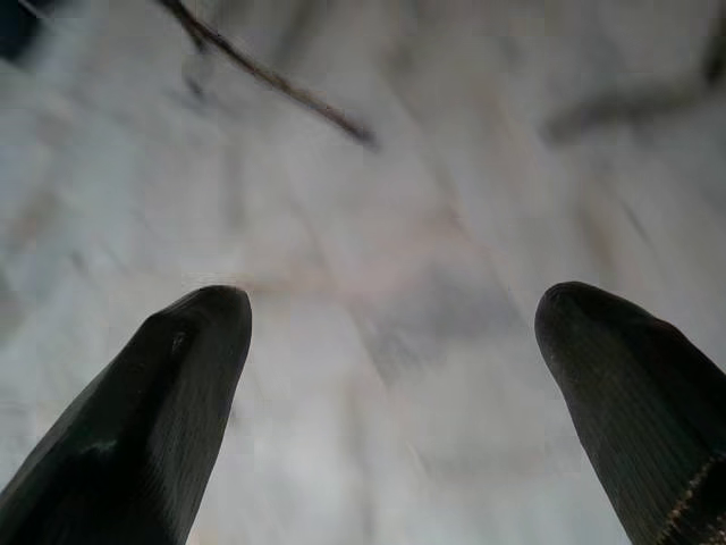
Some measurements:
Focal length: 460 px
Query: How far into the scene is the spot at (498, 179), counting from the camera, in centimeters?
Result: 80.9 centimeters
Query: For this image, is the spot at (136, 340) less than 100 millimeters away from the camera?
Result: yes
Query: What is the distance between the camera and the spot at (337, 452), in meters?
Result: 0.792 meters
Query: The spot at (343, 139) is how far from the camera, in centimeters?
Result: 98.8 centimeters
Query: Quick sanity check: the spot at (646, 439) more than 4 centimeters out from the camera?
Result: yes
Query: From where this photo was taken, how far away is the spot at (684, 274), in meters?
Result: 0.752 meters
